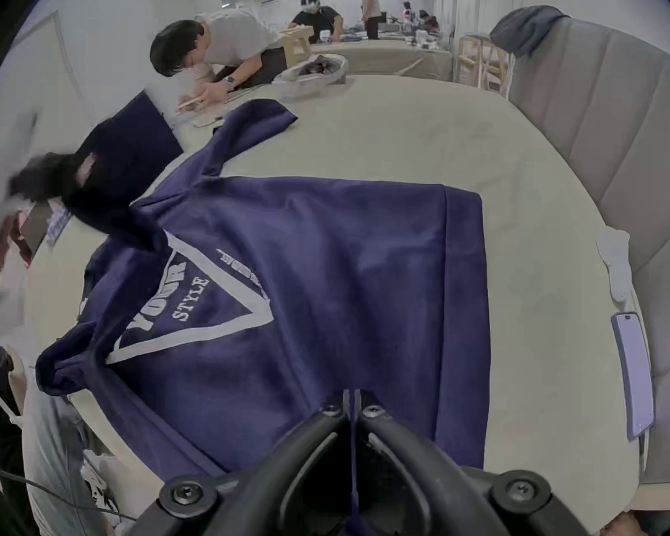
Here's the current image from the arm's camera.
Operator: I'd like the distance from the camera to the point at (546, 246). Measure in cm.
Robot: about 21.8 cm
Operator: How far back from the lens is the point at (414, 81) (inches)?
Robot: about 24.9 in
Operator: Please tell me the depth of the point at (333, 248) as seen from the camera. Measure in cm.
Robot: about 23.5 cm
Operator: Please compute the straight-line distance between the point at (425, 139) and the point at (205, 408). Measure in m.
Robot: about 0.477 m
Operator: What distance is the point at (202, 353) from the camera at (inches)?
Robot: about 7.2 in
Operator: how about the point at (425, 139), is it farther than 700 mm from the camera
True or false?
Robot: false
